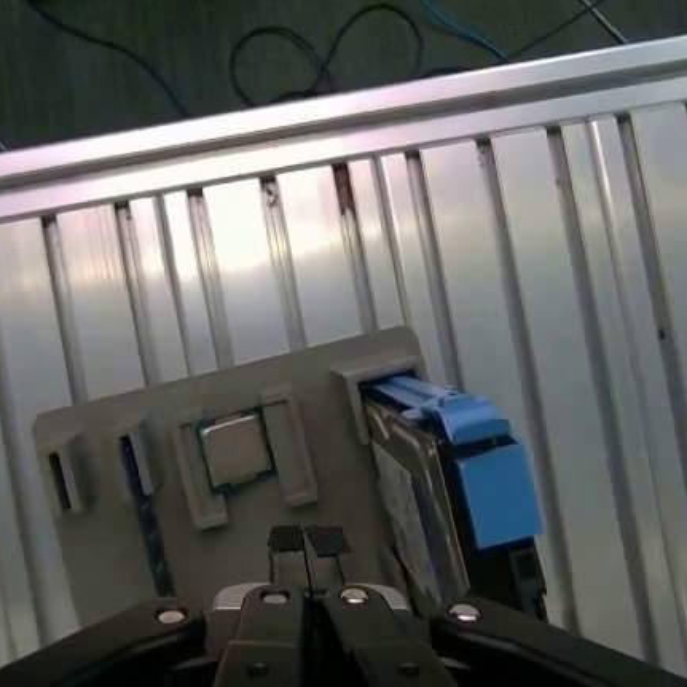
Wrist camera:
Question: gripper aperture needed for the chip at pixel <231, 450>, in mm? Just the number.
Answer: 31

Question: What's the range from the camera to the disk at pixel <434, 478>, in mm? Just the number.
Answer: 193

